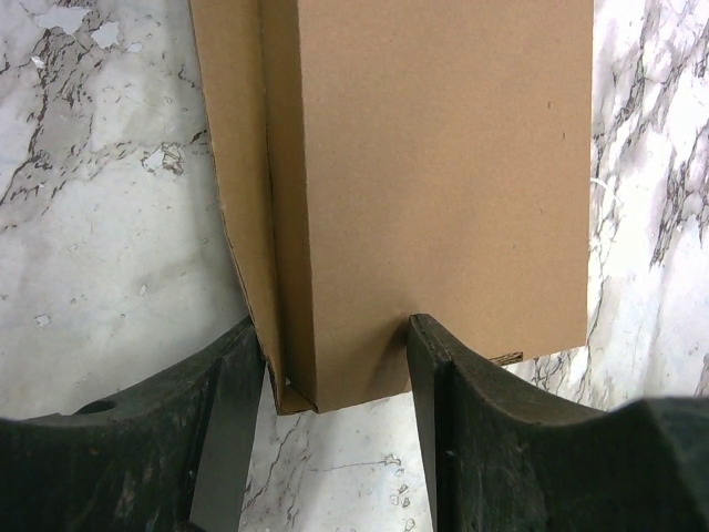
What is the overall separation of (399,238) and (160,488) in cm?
10.0

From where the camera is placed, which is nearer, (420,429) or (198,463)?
(198,463)

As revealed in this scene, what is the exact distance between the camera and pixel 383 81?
0.136 m

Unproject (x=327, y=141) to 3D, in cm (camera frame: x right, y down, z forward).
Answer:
(-0.9, -3.8, 13.0)

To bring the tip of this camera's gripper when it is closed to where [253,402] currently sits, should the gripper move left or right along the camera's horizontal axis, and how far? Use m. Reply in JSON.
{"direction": "left", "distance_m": 0.023}

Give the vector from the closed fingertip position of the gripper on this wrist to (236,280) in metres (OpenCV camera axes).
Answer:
(-0.036, -0.014, 0.005)

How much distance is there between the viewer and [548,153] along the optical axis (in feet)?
0.562

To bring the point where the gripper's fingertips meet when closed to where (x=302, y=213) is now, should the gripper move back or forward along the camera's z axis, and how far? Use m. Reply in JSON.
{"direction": "back", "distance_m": 0.018}

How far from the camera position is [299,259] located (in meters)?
0.136

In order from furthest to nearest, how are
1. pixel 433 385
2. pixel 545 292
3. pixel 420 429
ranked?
pixel 545 292, pixel 420 429, pixel 433 385

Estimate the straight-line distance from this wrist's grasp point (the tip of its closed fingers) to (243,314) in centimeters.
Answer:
3.4

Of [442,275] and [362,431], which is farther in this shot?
[362,431]

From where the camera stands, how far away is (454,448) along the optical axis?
0.085 meters

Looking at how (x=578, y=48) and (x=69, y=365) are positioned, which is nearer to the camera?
(x=69, y=365)

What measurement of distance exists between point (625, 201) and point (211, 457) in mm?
255

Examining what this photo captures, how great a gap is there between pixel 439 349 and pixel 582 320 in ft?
0.375

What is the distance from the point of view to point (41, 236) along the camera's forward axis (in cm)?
12.7

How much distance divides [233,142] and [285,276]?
0.045 meters

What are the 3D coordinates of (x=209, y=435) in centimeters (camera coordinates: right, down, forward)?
(-2.9, 3.3, 8.7)

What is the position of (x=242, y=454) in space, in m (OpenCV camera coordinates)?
(-0.030, 0.048, 0.112)

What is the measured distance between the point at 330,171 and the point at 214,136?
3.6cm

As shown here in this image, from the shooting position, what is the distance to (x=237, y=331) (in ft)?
0.405

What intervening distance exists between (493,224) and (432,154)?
3.7 centimetres

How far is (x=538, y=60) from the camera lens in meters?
0.164

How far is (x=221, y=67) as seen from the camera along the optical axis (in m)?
0.132

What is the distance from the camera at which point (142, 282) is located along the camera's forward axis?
0.140 metres

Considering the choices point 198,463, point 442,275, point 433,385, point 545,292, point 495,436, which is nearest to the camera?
point 495,436
